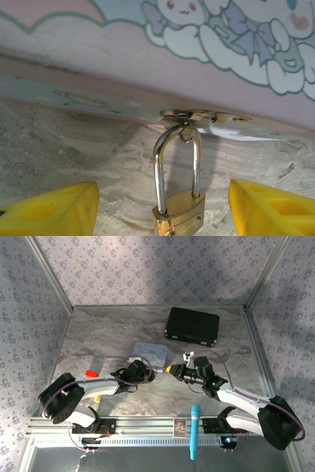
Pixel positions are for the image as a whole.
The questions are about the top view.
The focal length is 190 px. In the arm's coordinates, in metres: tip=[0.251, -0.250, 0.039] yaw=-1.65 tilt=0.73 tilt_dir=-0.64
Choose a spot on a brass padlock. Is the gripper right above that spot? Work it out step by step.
Brass padlock: pixel (180, 212)
Where the gripper would land: (145, 182)
Gap right in the image ≈ 0.010 m
Gap up in the image ≈ -0.012 m
Image right, in the arm's axes = (cos(yaw), sin(yaw)) = (cos(-1.65), sin(-1.65)) = (-0.079, -0.997)
Image up, in the arm's axes = (-sin(yaw), cos(yaw)) = (0.997, -0.079)
Move = gap right × image right + gap up × image up = 0.010 × (-0.079, -0.997) + (-0.012) × (0.997, -0.079) = (-0.013, -0.009) m
Goal = tip + move = (0.251, -0.250) + (-0.013, -0.009) = (0.238, -0.259) m
Length of the move = √((-0.013)² + (-0.009)²) = 0.016 m
Lined up (within 0.02 m)? 0.016 < 0.02, so yes
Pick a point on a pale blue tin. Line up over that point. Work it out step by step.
Pale blue tin: pixel (148, 59)
Where the gripper would land: (145, 182)
Gap right in the image ≈ -0.027 m
Gap up in the image ≈ 0.040 m
Image right, in the arm's axes = (cos(yaw), sin(yaw)) = (cos(-1.65), sin(-1.65)) = (-0.079, -0.997)
Image up, in the arm's axes = (-sin(yaw), cos(yaw)) = (0.997, -0.079)
Move = gap right × image right + gap up × image up = -0.027 × (-0.079, -0.997) + 0.040 × (0.997, -0.079) = (0.042, 0.024) m
Goal = tip + move = (0.251, -0.250) + (0.042, 0.024) = (0.293, -0.226) m
Length of the move = √(0.042² + 0.024²) = 0.048 m
Lined up already (within 0.02 m)? 0.048 ≥ 0.02, so no
